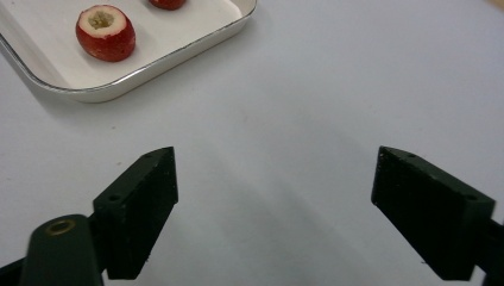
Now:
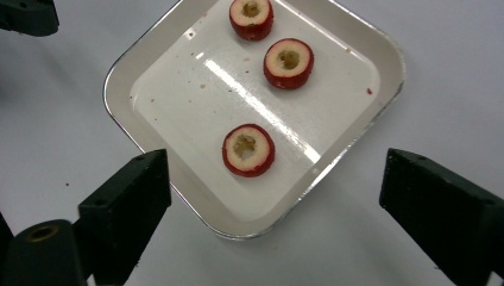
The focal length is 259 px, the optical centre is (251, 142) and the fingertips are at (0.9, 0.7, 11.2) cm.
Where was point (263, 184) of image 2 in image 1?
[117, 71]
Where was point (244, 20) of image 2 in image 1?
out of view
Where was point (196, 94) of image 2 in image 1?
out of view
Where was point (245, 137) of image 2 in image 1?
[105, 15]
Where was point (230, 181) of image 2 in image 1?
[81, 64]
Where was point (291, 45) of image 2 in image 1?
out of view
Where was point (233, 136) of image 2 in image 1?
[91, 10]
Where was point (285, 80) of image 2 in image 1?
out of view
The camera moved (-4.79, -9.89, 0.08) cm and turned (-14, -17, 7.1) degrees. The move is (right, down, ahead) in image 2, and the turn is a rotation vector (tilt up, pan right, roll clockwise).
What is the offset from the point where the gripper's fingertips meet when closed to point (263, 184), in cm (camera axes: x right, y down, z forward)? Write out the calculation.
In image 1: (117, 71)
Lens distortion: small
Corrected for the turn = (117, 71) rotated by (14, 17, -7.1) degrees = (185, 22)
Parallax in y = 22 - 184 = -162 px
Pixels from centre = 22 - 142 = -120 px
Depth = (focal length × move down - pixels from centre × move ahead) / parallax = (259 × (-9.89) - (-120) × 0.08) / (-162) = (-2561.51 - (-9.6)) / (-162) = -2551.91 / (-162) = 15.8 cm
Right of the camera = (x - centre x) × depth / focal length = (263 - 251) × 15.8 / 259 = 0.7 cm
Down from the camera = (y - centre y) × depth / focal length = (184 - 142) × 15.8 / 259 = 2.6 cm
Offset = (right, down, depth) - fingertips = (0.7, 2.6, 15.8) - (0.9, 0.7, 11.2) = (-0.2, 1.9, 4.6) cm
Is that point where the fingertips would close? no
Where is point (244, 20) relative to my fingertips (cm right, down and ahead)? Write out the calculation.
In image 1: out of view, so can't triangulate
Depth by eye ≈ 16.5 cm
Right of the camera = (x - centre x) × depth / focal length = (244 - 251) × 16.5 / 259 = -0.4 cm
Down from the camera = (y - centre y) × depth / focal length = (20 - 142) × 16.5 / 259 = -7.8 cm
Offset = (right, down, depth) - fingertips = (-0.4, -7.8, 16.5) - (0.9, 0.7, 11.2) = (-1.3, -8.5, 5.3) cm
Is that point where the fingertips would close? no
